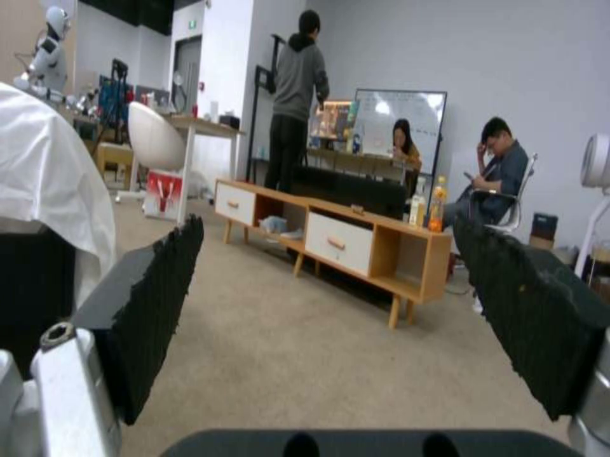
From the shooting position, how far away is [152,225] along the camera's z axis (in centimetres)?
241.5

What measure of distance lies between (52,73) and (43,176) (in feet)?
9.12

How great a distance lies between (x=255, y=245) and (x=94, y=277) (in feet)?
5.96

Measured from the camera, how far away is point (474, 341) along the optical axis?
1612 millimetres

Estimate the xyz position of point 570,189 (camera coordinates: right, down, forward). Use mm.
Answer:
(2985, -305, 3340)

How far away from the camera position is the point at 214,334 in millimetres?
1177

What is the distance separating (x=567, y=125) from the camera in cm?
336.8

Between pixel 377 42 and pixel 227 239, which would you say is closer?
pixel 227 239

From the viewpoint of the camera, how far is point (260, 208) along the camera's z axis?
215.9cm

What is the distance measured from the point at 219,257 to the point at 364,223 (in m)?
0.98

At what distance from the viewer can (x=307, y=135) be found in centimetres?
280.6

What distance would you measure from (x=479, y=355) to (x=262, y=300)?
109.7 centimetres

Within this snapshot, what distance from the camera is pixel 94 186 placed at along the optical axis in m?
0.69

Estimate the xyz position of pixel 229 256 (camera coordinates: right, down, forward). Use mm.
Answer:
(-497, 156, 2113)

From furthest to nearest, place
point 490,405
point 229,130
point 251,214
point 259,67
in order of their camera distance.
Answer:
point 259,67
point 229,130
point 251,214
point 490,405

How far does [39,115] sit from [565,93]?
4.56 m

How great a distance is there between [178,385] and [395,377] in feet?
2.53

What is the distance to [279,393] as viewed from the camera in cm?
94.7

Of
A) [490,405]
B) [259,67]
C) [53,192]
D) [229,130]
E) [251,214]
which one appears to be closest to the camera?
[53,192]

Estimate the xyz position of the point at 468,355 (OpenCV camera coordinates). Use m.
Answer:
(0.808, 0.468, 1.461)

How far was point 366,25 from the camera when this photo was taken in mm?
4944

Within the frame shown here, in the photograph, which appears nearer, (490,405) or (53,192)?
(53,192)

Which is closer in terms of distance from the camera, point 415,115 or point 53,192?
point 53,192
